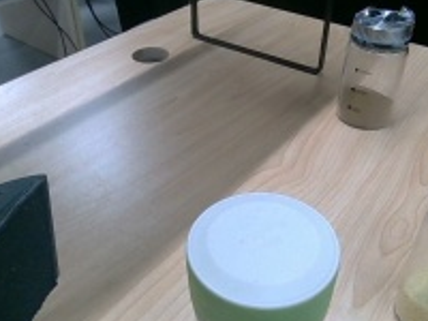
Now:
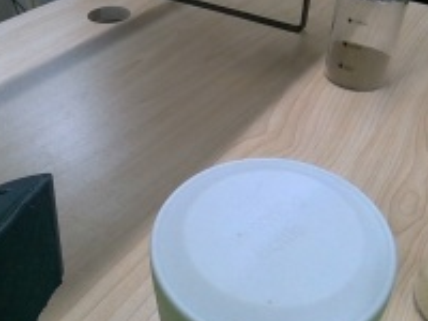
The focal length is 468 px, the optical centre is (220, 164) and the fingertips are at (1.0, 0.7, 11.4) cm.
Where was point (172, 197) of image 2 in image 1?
[202, 216]
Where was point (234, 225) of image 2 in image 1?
[238, 235]
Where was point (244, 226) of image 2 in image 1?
[244, 236]
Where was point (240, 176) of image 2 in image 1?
[247, 204]
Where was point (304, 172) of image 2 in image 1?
[289, 204]
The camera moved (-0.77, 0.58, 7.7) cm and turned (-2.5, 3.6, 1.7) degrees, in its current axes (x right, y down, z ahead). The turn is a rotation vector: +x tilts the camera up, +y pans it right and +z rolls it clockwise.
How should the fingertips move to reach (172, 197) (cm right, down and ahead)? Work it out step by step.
Match in image 1: (202, 216)
Lens distortion: small
Corrected for the turn = (202, 216) rotated by (2.5, -3.6, -1.7) degrees = (174, 197)
Shift in x = 174 - 172 = 2 px, too small to triangulate
Estimated depth ≈ 14.3 cm
Right of the camera = (x - centre x) * depth / focal length = (172 - 220) * 14.3 / 468 = -1.5 cm
Down from the camera = (y - centre y) * depth / focal length = (197 - 164) * 14.3 / 468 = 1.0 cm
Offset = (right, down, depth) - fingertips = (-1.5, 1.0, 14.3) - (1.0, 0.7, 11.4) = (-2.5, 0.3, 2.9) cm
Between the fingers? no
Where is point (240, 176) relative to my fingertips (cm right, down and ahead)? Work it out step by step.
Match in image 1: (247, 204)
Lens distortion: small
Corrected for the turn = (247, 204) rotated by (2.5, -3.6, -1.7) degrees = (218, 183)
Shift in x = 218 - 240 = -22 px
Pixels from centre = 218 - 220 = -2 px
Depth = (focal length * move right - pixels from centre * move ahead) / shift = (468 * (-0.77) - (-2) * 7.7) / (-22) = (-360.36 - (-15.4)) / (-22) = -344.96 / (-22) = 15.7 cm
Right of the camera = (x - centre x) * depth / focal length = (240 - 220) * 15.7 / 468 = 0.7 cm
Down from the camera = (y - centre y) * depth / focal length = (176 - 164) * 15.7 / 468 = 0.4 cm
Offset = (right, down, depth) - fingertips = (0.7, 0.4, 15.7) - (1.0, 0.7, 11.4) = (-0.3, -0.3, 4.3) cm
Between the fingers? no
